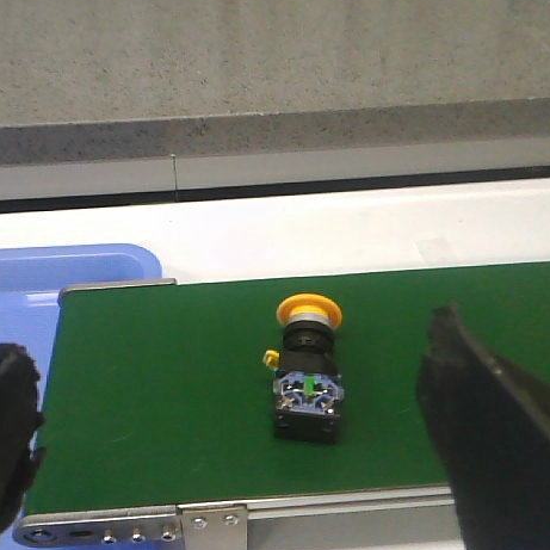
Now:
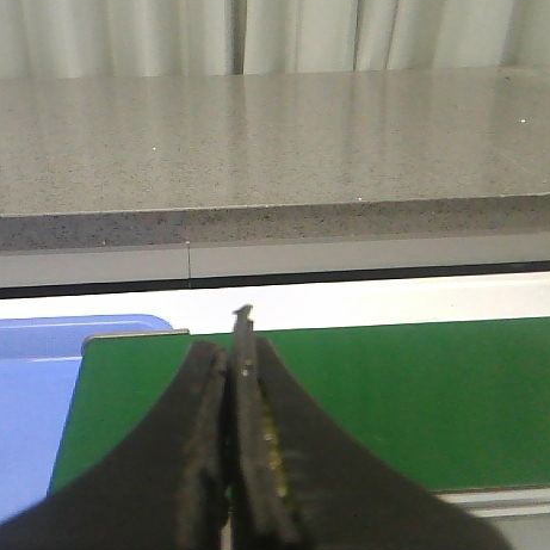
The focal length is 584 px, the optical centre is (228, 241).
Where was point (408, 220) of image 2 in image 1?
[421, 126]
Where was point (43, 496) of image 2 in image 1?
hidden
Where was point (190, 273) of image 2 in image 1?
[176, 185]
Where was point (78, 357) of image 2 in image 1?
[57, 290]
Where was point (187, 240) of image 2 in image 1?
[172, 152]
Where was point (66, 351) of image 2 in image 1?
[43, 284]
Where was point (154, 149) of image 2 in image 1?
[130, 29]
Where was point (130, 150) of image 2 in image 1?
[103, 31]
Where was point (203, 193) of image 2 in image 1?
[188, 95]
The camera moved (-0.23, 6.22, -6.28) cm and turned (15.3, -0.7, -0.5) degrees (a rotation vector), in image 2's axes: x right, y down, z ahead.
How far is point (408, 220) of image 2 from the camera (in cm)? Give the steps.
Match in image 1: (421, 126)
Lens distortion: small
Without the rotation = (421, 126) rotated by (-15.3, 0.7, 0.5) degrees = (426, 285)
Shift in y = 285 − 220 = 65 px
Pixels from centre = 285 − 241 = 44 px
Depth = (focal length × move down − pixels from centre × move ahead) ÷ shift = (584 × 6.22 − 44 × (-6.28)) ÷ 65 = (3632.48 − (-276.32)) ÷ 65 = 3908.8 ÷ 65 = 60.1 cm
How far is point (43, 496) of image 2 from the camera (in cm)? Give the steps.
Match in image 1: hidden, so can't triangulate
Estimated depth ≈ 38.8 cm
